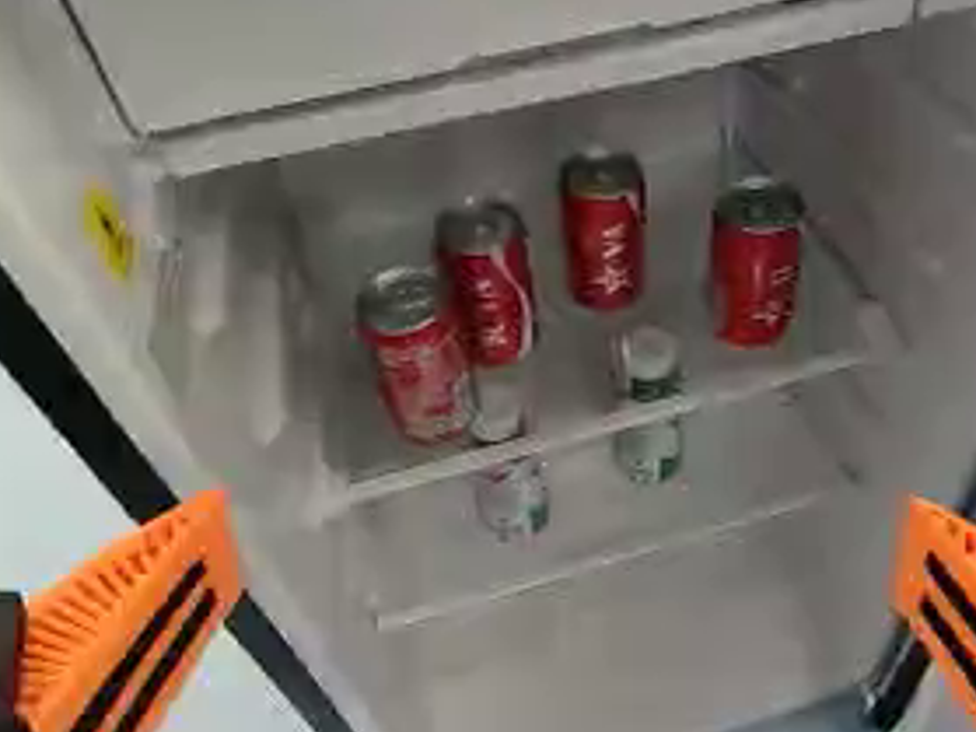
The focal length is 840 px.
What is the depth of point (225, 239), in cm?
43.0
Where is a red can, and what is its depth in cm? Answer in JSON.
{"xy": [760, 215], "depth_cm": 50.0}
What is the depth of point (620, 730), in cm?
75.2
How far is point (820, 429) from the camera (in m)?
0.714
